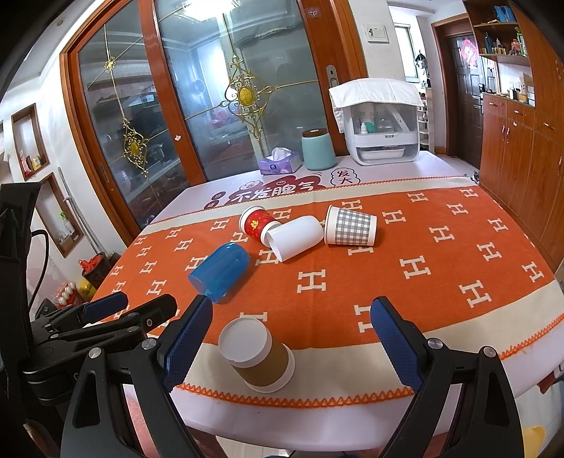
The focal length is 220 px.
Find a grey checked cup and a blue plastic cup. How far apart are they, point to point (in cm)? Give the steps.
Grey checked cup: pixel (348, 225), depth: about 35.7 cm
Blue plastic cup: pixel (220, 273), depth: about 34.4 cm
Difference across the image: about 22.8 cm
Depth difference = 35.7 - 34.4 = 1.3 cm
Total distance = sqrt(difference across the image^2 + depth difference^2) = sqrt(22.8^2 + 1.3^2) = 22.8 cm
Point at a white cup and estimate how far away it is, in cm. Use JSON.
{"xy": [294, 237], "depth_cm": 37.7}
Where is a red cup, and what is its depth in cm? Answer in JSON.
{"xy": [256, 223], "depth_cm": 42.6}
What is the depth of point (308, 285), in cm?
34.5
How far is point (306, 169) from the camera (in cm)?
76.6
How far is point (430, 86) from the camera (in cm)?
203.5
